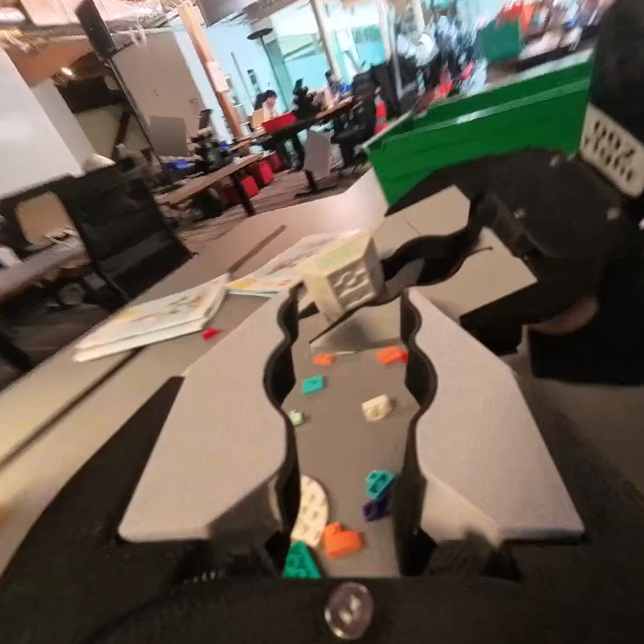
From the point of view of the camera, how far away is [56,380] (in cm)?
50.4

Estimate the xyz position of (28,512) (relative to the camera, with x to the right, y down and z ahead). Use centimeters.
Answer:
(-20.8, 13.8, 30.7)

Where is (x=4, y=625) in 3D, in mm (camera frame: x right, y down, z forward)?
(-40, 39, 54)

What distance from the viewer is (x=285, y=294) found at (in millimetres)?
129

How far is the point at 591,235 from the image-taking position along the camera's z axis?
175 millimetres

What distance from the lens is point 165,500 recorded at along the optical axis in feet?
0.224

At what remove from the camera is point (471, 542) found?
63 millimetres

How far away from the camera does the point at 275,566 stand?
0.195 metres

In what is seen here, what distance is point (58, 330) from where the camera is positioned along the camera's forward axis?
361.6 centimetres

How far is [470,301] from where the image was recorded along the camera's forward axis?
0.554 feet

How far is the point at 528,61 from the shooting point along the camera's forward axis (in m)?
3.292

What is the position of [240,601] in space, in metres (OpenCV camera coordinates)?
(-0.010, 0.035, 0.051)
